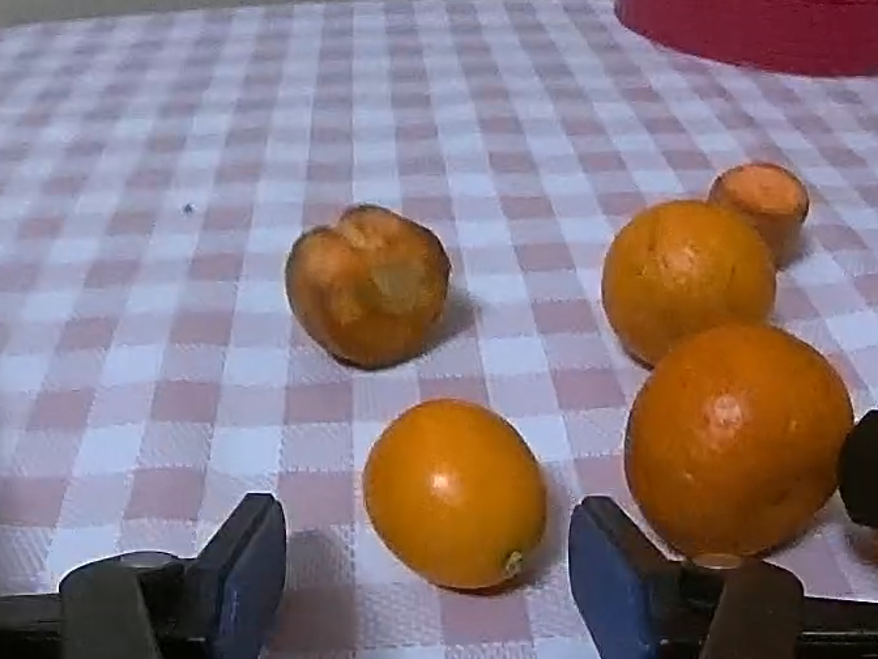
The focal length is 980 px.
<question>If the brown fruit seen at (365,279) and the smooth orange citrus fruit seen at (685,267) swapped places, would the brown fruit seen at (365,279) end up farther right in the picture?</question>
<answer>yes</answer>
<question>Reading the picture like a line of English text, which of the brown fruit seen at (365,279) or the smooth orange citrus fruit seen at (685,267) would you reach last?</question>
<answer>the smooth orange citrus fruit</answer>
